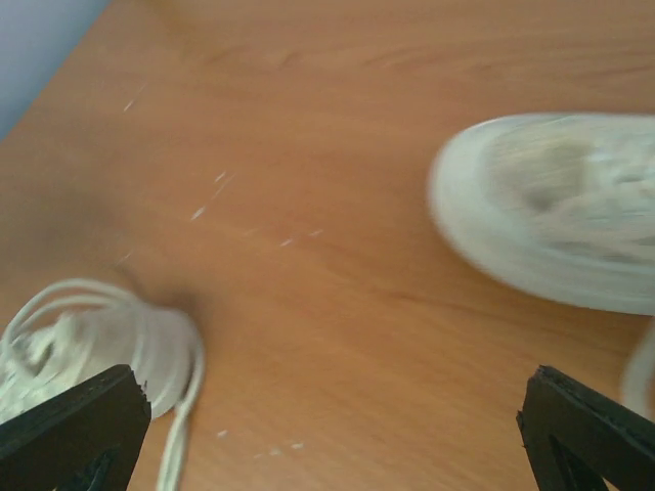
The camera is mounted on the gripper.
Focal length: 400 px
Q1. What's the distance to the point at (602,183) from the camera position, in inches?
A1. ~7.4 inches

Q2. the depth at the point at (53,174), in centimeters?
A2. ~48.0 centimeters

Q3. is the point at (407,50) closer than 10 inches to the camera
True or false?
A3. false

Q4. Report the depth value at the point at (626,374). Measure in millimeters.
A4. ~198 millimeters

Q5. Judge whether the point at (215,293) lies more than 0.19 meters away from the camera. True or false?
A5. true

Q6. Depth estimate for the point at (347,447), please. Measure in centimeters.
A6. ~23.4 centimeters

